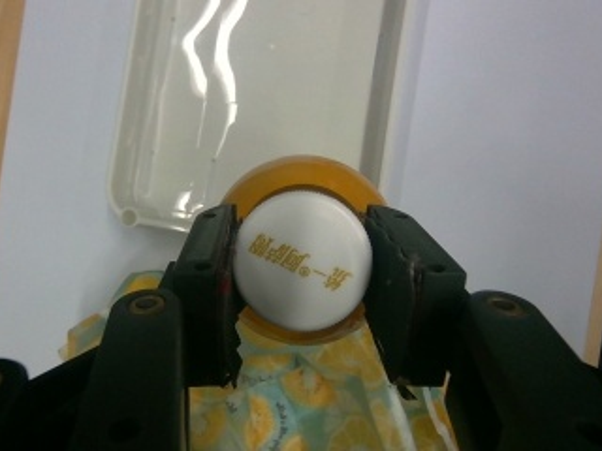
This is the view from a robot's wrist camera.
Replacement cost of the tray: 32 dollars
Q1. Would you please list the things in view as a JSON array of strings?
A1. ["dark gripper fingers", "amber container with a white lid", "pale shallow tray", "yellow and green fruit-patterned item", "white surface"]

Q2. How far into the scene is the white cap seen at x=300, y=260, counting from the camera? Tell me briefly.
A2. From the viewpoint of this photo, the white cap seen at x=300, y=260 is 9.1 centimetres away.

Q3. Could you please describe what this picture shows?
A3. A dark two-fingered gripper holds an amber container with a round white lid, seen from above, with a pale shallow tray and a yellow and green fruit-patterned item on a white surface.

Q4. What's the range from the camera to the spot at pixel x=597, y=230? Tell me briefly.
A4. From the viewpoint of this photo, the spot at pixel x=597, y=230 is 31.9 centimetres away.

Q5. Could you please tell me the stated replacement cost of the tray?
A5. 32 dollars

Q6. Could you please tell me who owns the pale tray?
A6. Sorry, the photo can't tell me that.

